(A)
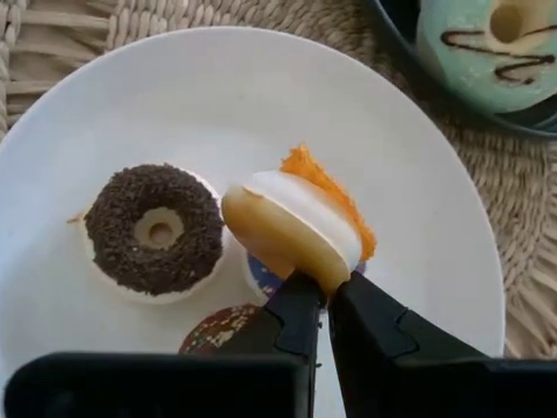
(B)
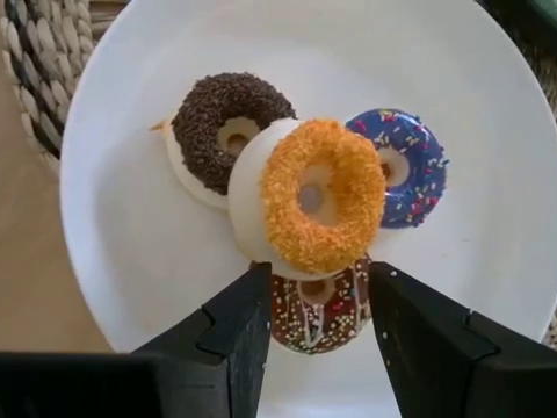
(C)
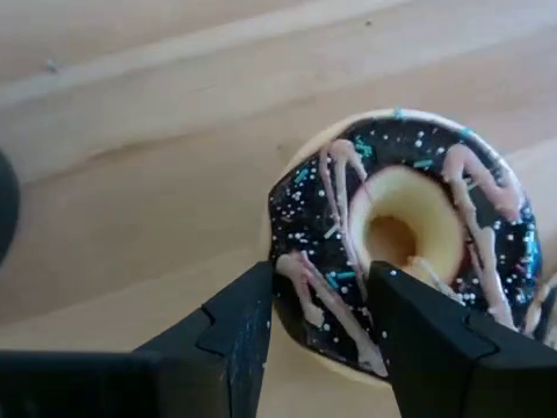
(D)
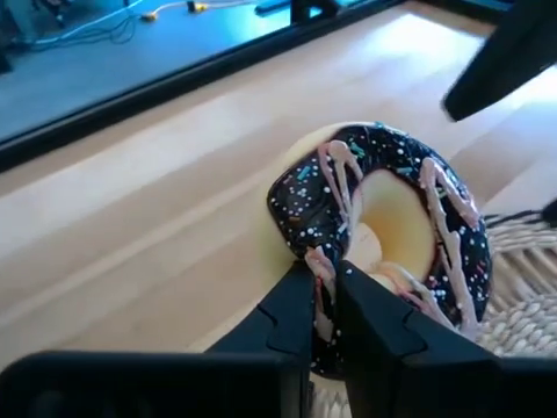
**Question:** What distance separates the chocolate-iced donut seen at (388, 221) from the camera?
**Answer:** about 121 millimeters

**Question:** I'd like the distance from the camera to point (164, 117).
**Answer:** about 369 millimeters

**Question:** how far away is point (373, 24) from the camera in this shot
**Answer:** about 499 millimeters

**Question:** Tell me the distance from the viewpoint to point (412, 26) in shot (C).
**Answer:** about 161 millimeters

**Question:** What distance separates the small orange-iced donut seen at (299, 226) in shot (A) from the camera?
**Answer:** about 95 millimeters

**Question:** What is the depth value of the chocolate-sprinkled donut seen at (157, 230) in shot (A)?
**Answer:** about 126 millimeters

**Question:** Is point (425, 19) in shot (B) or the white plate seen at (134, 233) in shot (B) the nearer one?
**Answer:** the white plate seen at (134, 233) in shot (B)

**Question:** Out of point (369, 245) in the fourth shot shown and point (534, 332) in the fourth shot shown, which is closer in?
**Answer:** point (369, 245) in the fourth shot shown

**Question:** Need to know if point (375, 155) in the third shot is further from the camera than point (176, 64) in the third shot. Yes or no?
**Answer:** no

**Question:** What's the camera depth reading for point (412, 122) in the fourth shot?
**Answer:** about 354 millimeters

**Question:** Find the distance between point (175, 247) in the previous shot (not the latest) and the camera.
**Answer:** about 131 millimeters

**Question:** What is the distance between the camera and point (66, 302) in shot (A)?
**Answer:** about 124 millimeters

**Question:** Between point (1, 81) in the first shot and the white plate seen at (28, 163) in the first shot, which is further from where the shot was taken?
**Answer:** point (1, 81) in the first shot

